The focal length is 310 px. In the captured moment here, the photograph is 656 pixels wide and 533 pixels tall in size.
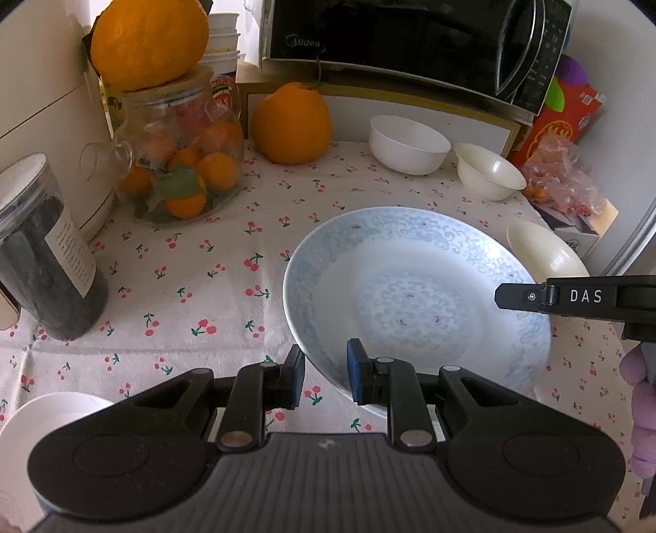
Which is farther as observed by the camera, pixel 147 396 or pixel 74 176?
pixel 74 176

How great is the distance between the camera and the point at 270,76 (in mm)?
349

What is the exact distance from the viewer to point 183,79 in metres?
0.178

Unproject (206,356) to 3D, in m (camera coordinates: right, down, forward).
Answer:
(-0.075, 0.049, 0.178)

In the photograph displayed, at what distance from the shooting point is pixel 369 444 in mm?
58

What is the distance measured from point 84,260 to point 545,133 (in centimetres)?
82.8

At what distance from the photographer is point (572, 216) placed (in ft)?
1.832

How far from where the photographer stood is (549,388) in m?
0.191

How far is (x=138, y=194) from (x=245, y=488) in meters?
0.271

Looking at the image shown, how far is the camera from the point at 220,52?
9.59 inches

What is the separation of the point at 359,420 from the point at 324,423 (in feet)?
0.069

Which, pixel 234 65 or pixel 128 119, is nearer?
pixel 128 119

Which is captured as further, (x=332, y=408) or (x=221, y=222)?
(x=221, y=222)

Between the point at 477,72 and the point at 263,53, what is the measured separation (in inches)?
11.39

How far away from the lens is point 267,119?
11.63 inches

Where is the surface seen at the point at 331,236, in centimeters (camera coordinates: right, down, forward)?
(0.4, -2.9, 21.0)

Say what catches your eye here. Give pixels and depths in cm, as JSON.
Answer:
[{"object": "blue-patterned plate", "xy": [410, 295], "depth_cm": 21.1}]

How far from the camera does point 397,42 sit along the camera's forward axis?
28.1 cm
